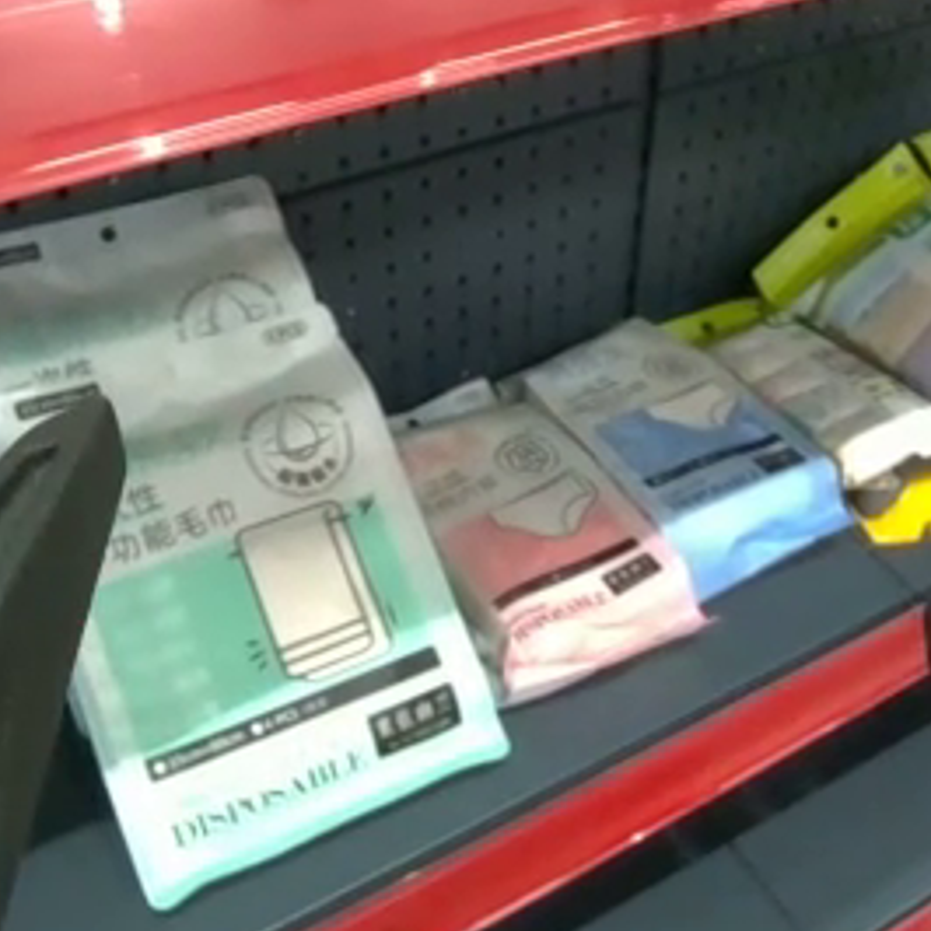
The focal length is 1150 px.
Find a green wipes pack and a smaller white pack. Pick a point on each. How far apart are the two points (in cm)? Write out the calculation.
Green wipes pack: at (278, 687), depth ~ 52.5 cm
Smaller white pack: at (869, 418), depth ~ 67.8 cm
Gap in the image plane ~ 34.8 cm
Depth gap = 67.8 - 52.5 = 15.3 cm
Total distance = sqrt(gap in the image plane**2 + depth gap**2) = sqrt(34.8**2 + 15.3**2) = 38.0 cm
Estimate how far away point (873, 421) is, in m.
0.678
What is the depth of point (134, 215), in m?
0.583
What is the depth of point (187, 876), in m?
0.503
